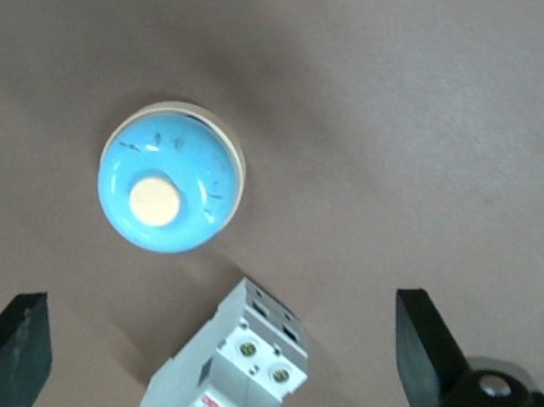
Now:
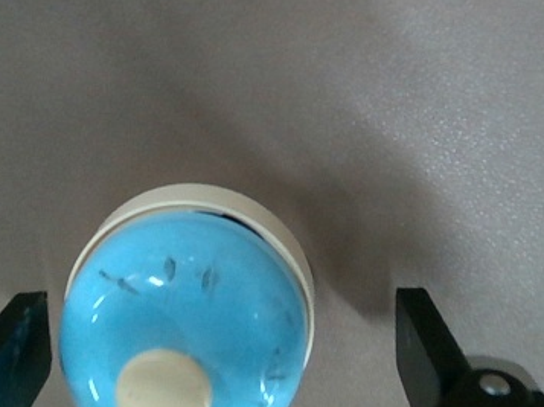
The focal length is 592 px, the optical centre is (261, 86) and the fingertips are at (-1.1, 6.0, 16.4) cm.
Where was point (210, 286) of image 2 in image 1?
[178, 147]
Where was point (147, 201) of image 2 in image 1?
[145, 110]
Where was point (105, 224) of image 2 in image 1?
[123, 122]
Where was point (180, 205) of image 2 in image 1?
[164, 110]
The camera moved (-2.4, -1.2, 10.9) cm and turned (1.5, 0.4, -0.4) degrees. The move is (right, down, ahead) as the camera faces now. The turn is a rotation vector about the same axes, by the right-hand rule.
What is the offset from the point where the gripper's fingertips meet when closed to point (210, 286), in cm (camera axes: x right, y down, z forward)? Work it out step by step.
In image 1: (178, 147)
Lens distortion: small
Without the rotation = (178, 147) rotated by (-1.5, -0.4, 0.4) degrees = (173, 162)
Disparity in y = 162 − 286 = -124 px
Pixels from centre = 162 − 86 = 76 px
Depth = (focal length × move down − pixels from centre × move ahead) ÷ disparity = (592 × (-1.2) − 76 × 10.9) ÷ (-124) = (-710.4 − 828.4) ÷ (-124) = -1538.8 ÷ (-124) = 12.4 cm
Right of the camera = (x − centre x) × depth ÷ focal length = (210 − 261) × 12.4 ÷ 592 = -1.1 cm
Down from the camera = (y − centre y) × depth ÷ focal length = (286 − 86) × 12.4 ÷ 592 = 4.2 cm
Offset = (right, down, depth) − fingertips = (-1.1, 4.2, 12.4) − (-1.1, 6.0, 16.4) = (0.0, -1.8, -4.0) cm
Would closing now pinch that exact spot? no
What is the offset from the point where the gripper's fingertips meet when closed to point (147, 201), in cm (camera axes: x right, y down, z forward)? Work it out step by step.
In image 1: (145, 110)
Lens distortion: small
Without the rotation = (145, 110) rotated by (-1.5, -0.4, 0.4) degrees = (140, 125)
Disparity in y = 125 − 201 = -76 px
Pixels from centre = 125 − 86 = 39 px
Depth = (focal length × move down − pixels from centre × move ahead) ÷ disparity = (592 × (-1.2) − 39 × 10.9) ÷ (-76) = (-710.4 − 425.1) ÷ (-76) = -1135.5 ÷ (-76) = 14.9 cm
Right of the camera = (x − centre x) × depth ÷ focal length = (147 − 261) × 14.9 ÷ 592 = -2.9 cm
Down from the camera = (y − centre y) × depth ÷ focal length = (201 − 86) × 14.9 ÷ 592 = 2.9 cm
Offset = (right, down, depth) − fingertips = (-2.9, 2.9, 14.9) − (-1.1, 6.0, 16.4) = (-1.8, -3.1, -1.5) cm
Would closing now pinch that exact spot? no
